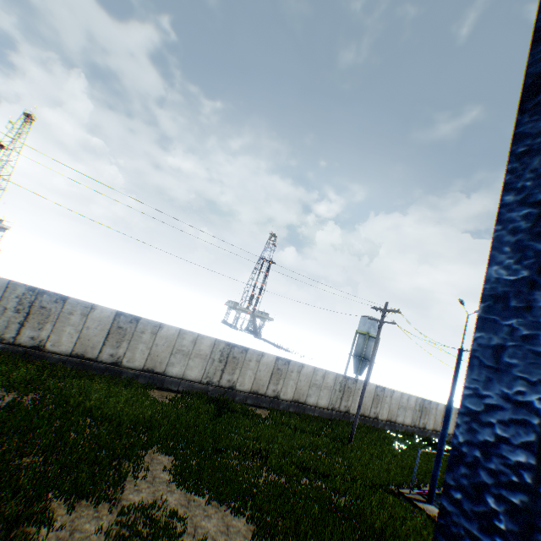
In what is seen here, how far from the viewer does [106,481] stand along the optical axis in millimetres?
7918

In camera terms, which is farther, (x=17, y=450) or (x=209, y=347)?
(x=209, y=347)

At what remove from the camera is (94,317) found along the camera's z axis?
14828 mm

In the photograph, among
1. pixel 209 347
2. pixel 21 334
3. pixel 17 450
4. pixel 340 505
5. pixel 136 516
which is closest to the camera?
pixel 136 516

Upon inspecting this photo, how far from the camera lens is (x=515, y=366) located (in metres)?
0.63

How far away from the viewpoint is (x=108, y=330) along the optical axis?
1513 cm

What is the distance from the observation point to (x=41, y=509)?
639cm

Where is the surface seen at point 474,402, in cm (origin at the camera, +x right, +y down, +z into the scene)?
(50, 33, 67)

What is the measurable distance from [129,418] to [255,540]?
6.90 metres

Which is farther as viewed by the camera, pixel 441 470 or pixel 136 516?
pixel 441 470

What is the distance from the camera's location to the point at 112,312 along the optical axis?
15211 millimetres

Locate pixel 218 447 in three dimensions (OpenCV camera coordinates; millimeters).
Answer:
(-2254, 7677, 11727)

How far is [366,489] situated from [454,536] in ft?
51.6

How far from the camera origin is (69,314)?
1434 cm

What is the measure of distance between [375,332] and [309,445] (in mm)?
37397

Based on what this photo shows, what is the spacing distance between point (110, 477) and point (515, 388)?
10804 mm

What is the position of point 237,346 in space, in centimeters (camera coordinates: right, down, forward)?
(-229, 519, 1855)

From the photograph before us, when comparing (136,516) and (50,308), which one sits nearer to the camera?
(136,516)

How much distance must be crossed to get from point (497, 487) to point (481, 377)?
0.73ft

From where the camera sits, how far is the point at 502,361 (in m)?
0.65

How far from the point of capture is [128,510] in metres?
7.21

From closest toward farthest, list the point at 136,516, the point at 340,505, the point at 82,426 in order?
the point at 136,516
the point at 82,426
the point at 340,505

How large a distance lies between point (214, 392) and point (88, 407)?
26.4 feet
